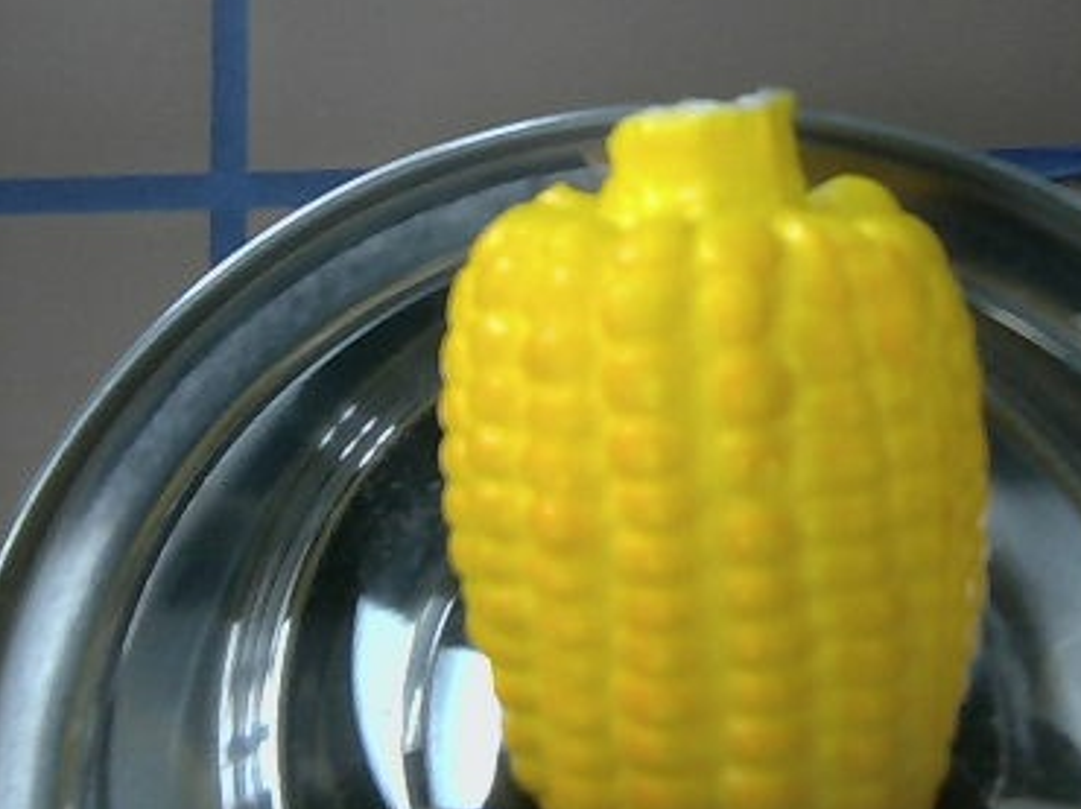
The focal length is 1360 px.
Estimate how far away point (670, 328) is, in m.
0.113
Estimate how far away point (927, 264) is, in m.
0.121
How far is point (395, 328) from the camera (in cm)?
24.5
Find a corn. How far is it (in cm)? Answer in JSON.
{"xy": [714, 424], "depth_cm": 11.1}
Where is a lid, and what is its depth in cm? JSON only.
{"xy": [223, 667], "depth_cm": 26.7}
